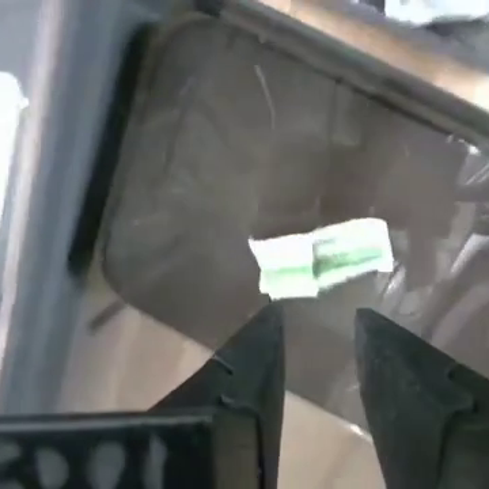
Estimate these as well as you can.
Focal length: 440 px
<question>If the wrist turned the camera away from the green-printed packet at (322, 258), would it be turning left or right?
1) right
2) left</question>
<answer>2)</answer>
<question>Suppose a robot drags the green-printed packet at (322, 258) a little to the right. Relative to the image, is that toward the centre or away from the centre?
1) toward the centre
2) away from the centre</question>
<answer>2)</answer>
